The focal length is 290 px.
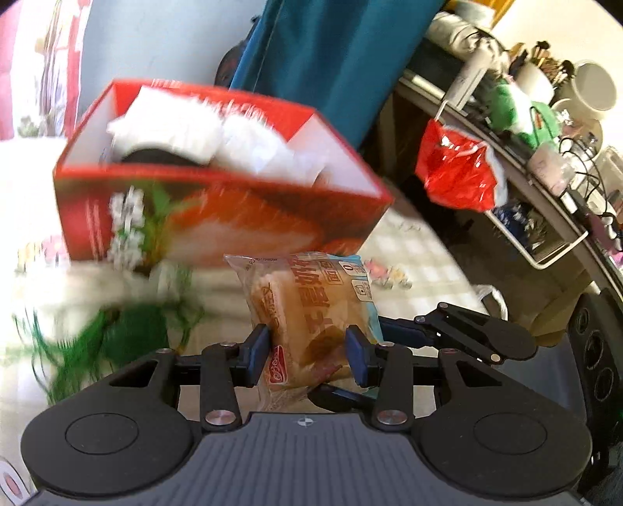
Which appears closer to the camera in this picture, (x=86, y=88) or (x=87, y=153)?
(x=87, y=153)

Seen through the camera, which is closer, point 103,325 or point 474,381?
point 474,381

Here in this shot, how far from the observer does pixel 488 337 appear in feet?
0.588

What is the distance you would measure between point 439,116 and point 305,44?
27.7 cm

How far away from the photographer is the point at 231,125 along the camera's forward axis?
0.320 meters

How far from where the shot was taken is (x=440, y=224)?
830mm

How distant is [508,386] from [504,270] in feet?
2.961

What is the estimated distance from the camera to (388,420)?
2.31 inches

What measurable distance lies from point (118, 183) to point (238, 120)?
224 millimetres

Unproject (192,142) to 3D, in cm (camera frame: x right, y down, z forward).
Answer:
(-11.8, -12.6, 27.0)

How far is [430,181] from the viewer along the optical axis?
0.438 meters

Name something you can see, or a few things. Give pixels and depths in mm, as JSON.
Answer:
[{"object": "red strawberry box", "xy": [218, 218], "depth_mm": 223}, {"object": "white bag", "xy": [170, 123], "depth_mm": 242}, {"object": "red plastic bag", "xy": [455, 171], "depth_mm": 410}, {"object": "bread packet", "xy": [312, 311], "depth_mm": 151}, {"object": "teal curtain", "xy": [342, 58], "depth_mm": 407}, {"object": "green tasselled sachet", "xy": [132, 331], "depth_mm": 181}]

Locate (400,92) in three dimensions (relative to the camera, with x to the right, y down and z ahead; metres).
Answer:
(0.204, -0.370, 0.532)

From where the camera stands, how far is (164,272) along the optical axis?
217 millimetres

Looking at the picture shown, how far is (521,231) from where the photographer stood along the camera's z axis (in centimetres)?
42.8

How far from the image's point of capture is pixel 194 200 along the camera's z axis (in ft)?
0.659

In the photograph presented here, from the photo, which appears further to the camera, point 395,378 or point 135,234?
point 135,234

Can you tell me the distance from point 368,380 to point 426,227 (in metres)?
0.544
